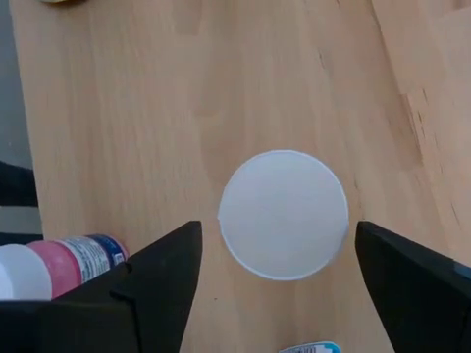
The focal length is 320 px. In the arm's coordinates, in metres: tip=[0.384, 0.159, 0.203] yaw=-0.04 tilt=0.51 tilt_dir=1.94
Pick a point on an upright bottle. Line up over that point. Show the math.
Upright bottle: pixel (284, 215)
Spot straight below the gripper: (284, 233)
Offset right in the image ≈ 0.001 m
Offset up in the image ≈ 0.006 m
Image right, in the arm's axes = (cos(yaw), sin(yaw)) = (cos(-0.04), sin(-0.04)) = (0.999, -0.040)
Image up, in the arm's axes = (-sin(yaw), cos(yaw)) = (0.040, 0.999)
Move = offset right × image right + offset up × image up = 0.001 × (0.999, -0.040) + 0.006 × (0.040, 0.999) = (0.001, 0.006) m
Target = tip + move = (0.384, 0.159) + (0.001, 0.006) = (0.385, 0.165) m
Distance to move = √(0.001² + 0.006²) = 0.006 m
Lined up before moving (within 0.02 m)? 0.006 < 0.02, so yes
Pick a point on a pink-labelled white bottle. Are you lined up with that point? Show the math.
Pink-labelled white bottle: pixel (30, 267)
Spot straight below the gripper: (284, 233)
Offset right in the image ≈ -0.096 m
Offset up in the image ≈ -0.015 m
Image right, in the arm's axes = (cos(yaw), sin(yaw)) = (cos(-0.04), sin(-0.04)) = (0.999, -0.040)
Image up, in the arm's axes = (-sin(yaw), cos(yaw)) = (0.040, 0.999)
Move = offset right × image right + offset up × image up = -0.096 × (0.999, -0.040) + (-0.015) × (0.040, 0.999) = (-0.097, -0.011) m
Target = tip + move = (0.384, 0.159) + (-0.097, -0.011) = (0.287, 0.148) m
Distance to move = √((-0.097)² + (-0.011)²) = 0.098 m
Lined up (within 0.02 m)? 0.098 ≥ 0.02, so no
